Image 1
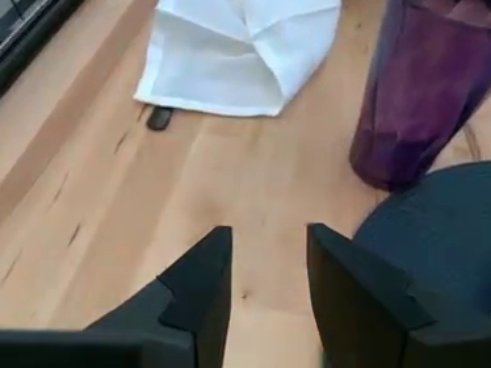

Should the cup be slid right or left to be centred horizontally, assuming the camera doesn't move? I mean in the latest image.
left

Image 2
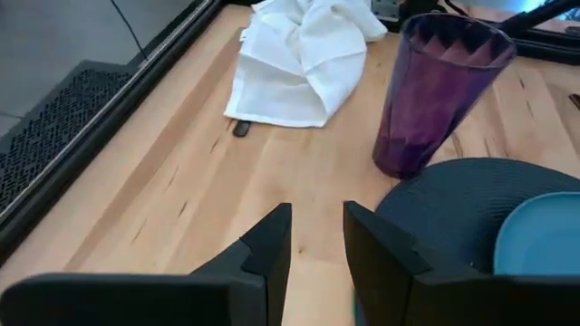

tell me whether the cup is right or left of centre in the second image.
right

